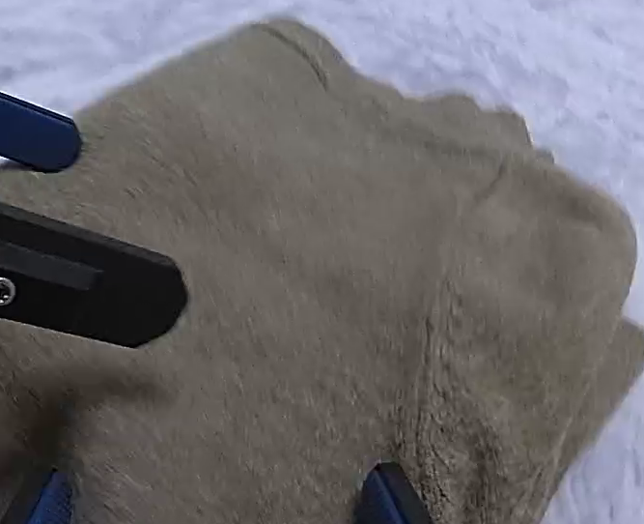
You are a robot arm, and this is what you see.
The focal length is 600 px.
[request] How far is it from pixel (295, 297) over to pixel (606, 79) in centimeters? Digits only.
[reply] 37
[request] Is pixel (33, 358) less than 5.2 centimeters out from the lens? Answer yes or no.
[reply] No.
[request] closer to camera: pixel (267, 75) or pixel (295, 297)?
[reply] pixel (295, 297)
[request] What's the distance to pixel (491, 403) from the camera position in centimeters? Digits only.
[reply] 13
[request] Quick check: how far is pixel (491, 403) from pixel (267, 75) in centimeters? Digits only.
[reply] 16
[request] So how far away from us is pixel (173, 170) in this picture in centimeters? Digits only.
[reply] 18
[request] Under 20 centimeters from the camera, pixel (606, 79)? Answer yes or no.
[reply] No.
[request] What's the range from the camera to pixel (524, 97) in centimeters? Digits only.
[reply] 36
